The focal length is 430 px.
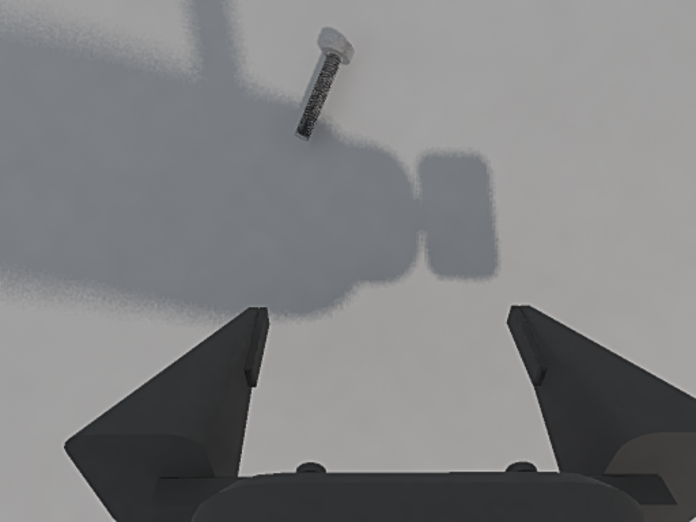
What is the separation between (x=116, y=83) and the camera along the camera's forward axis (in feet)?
0.548

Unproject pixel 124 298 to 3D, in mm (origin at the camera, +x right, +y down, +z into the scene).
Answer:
(-88, 15, 170)

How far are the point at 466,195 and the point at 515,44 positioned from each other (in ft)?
0.189

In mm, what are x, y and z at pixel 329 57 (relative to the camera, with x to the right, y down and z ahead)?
(-7, -72, 154)

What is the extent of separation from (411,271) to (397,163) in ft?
0.134

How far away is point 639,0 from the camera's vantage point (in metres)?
0.156

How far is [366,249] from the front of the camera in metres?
0.164

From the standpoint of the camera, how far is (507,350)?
0.535 feet

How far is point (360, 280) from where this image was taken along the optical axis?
0.165m

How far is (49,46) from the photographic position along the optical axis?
16.8cm

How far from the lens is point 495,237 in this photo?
0.530 ft

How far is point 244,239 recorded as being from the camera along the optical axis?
167 millimetres

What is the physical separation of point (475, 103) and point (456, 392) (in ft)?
0.355

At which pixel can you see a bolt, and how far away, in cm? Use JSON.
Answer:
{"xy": [335, 57], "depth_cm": 15.4}

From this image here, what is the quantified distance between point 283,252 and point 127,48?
0.324 feet
